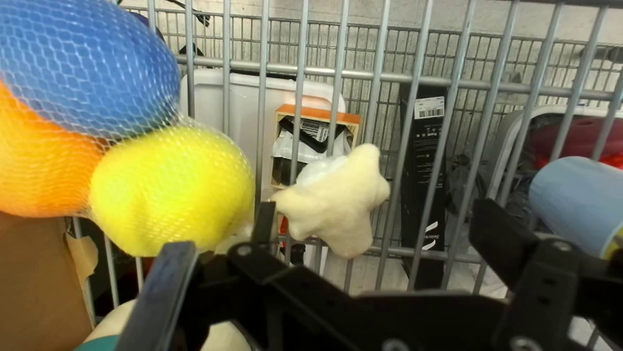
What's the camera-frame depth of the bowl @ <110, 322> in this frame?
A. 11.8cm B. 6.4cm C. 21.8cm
C.
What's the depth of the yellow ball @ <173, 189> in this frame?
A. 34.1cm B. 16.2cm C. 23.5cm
B.
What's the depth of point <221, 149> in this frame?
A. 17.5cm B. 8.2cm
A.
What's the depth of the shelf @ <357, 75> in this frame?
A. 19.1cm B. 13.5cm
A.
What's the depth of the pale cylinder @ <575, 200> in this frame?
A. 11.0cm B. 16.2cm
B.
